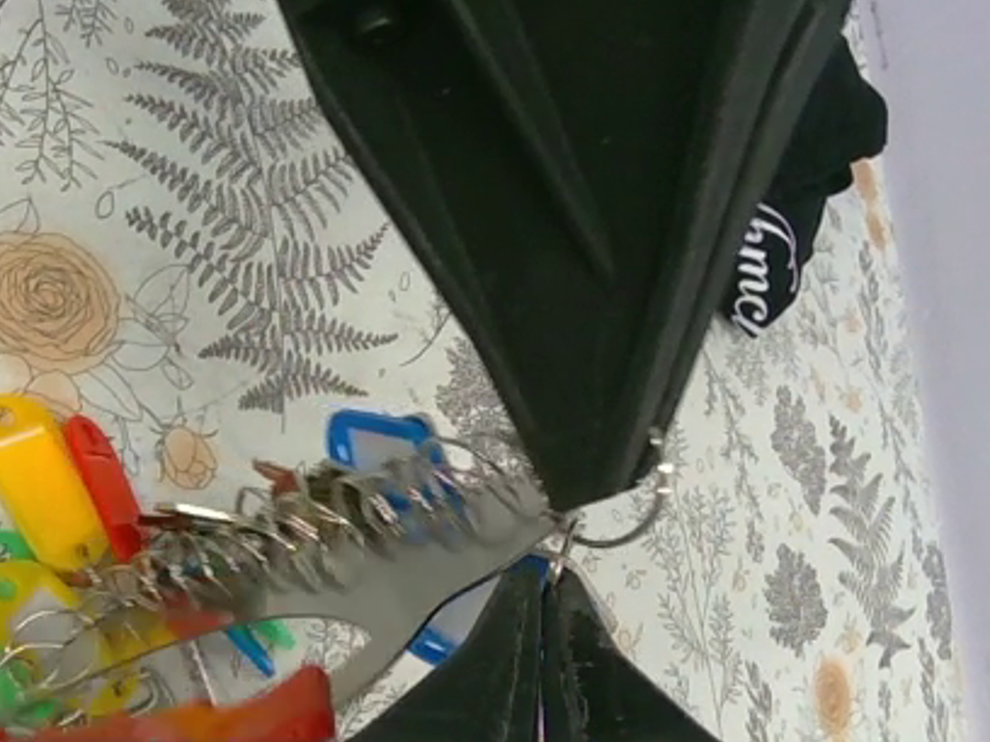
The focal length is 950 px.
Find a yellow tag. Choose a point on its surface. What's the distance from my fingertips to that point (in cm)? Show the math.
Where the fingertips would meet: at (543, 595), depth ≈ 14.9 cm
Yellow tag: at (57, 524), depth ≈ 21.3 cm
Forward = object depth - fingertip depth = 21.3 - 14.9 = 6.4 cm
Right of the fingertips ≈ -11.0 cm
Down from the fingertips ≈ -0.8 cm
Distance = √(forward² + right² + down²) = √(6.4² + (-11.0)² + (-0.8)²) = 12.8 cm
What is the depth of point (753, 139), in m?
0.126
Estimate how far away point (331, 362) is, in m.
0.320
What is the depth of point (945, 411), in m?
0.694
